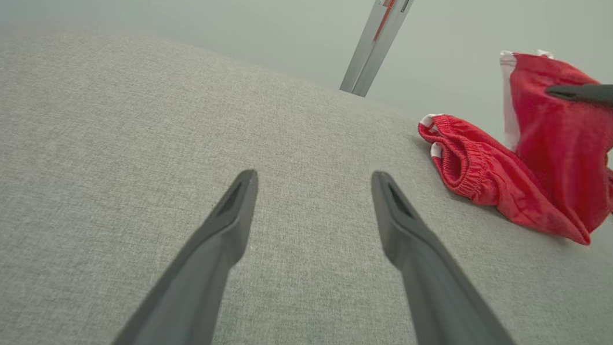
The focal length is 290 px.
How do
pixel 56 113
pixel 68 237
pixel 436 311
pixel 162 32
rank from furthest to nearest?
pixel 162 32 > pixel 56 113 > pixel 68 237 > pixel 436 311

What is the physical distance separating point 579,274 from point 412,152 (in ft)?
0.65

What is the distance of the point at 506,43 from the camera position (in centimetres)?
65.7

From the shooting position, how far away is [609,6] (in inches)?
23.35

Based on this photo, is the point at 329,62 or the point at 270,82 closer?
the point at 270,82

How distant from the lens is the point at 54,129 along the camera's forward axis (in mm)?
202

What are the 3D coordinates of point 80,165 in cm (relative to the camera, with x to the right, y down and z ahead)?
(-15.3, -0.5, 18.6)

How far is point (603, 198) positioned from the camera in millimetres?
261

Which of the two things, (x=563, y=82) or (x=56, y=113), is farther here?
(x=563, y=82)

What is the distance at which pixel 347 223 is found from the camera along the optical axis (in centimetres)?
21.9

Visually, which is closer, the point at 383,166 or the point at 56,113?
the point at 56,113

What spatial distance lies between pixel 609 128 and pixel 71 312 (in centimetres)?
42.7

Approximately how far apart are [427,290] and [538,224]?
0.30 metres

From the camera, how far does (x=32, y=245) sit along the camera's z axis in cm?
14.5

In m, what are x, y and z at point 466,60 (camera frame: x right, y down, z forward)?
(0.397, -0.280, 0.685)

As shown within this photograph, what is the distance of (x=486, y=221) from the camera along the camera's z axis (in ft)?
0.90

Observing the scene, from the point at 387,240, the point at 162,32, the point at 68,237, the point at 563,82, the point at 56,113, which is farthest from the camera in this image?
the point at 162,32

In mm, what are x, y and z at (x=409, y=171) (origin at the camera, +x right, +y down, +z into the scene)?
(107, -1, 295)

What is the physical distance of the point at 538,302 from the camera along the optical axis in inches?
8.79

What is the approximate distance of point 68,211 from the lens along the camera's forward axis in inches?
6.43

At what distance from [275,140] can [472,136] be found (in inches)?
8.55

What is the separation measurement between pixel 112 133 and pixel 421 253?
0.770ft

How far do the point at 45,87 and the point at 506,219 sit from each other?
1.485ft
